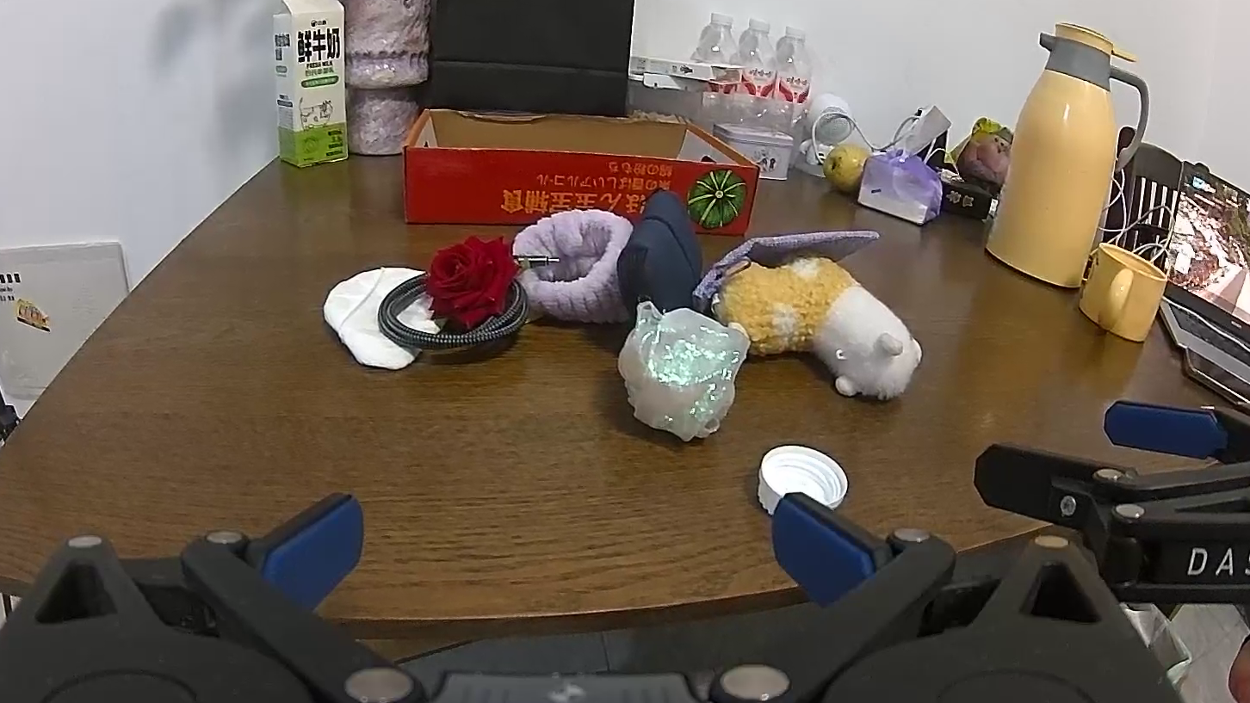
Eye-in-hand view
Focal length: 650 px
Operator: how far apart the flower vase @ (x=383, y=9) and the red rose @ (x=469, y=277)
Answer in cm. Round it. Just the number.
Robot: 54
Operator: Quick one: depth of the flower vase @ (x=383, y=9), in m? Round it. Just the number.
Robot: 0.70
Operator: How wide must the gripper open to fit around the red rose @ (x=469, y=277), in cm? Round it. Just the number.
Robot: 5
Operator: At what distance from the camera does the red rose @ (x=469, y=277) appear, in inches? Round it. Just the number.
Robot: 14
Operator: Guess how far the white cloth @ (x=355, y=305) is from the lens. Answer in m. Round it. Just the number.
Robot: 0.38
